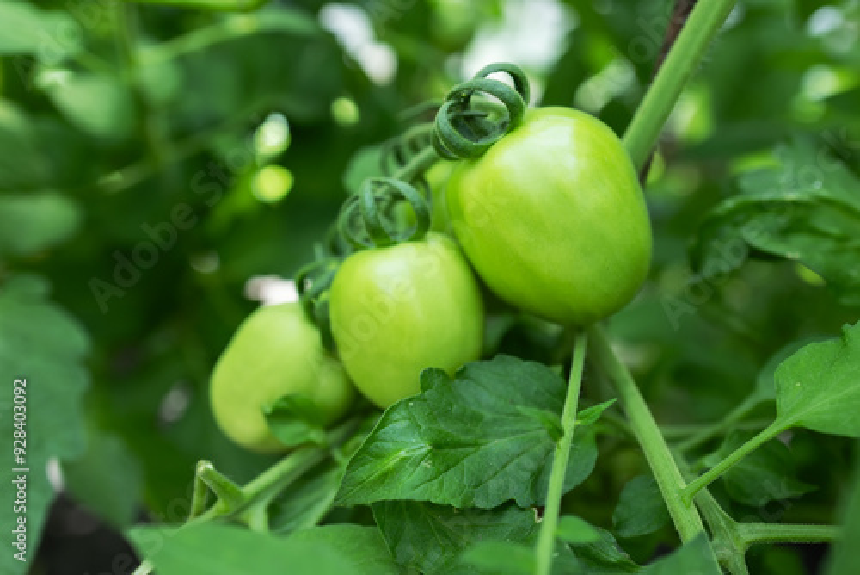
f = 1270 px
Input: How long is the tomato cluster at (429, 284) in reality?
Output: About 131 millimetres
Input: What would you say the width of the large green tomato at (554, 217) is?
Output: About 50 millimetres
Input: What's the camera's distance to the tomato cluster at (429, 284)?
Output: About 343 millimetres
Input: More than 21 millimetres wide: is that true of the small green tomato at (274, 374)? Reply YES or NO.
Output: YES
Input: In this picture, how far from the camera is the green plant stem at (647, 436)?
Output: About 332 millimetres
